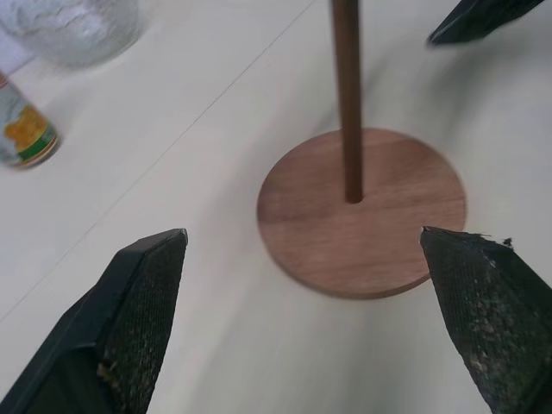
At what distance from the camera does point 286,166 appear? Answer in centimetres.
26.6 cm, roughly.
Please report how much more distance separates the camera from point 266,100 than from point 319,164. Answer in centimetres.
Point 266,100 is 8.0 cm farther back.
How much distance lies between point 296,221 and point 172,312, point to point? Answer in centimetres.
The distance is about 15.1 cm.
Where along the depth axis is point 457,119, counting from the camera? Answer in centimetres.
26.5 cm, roughly.
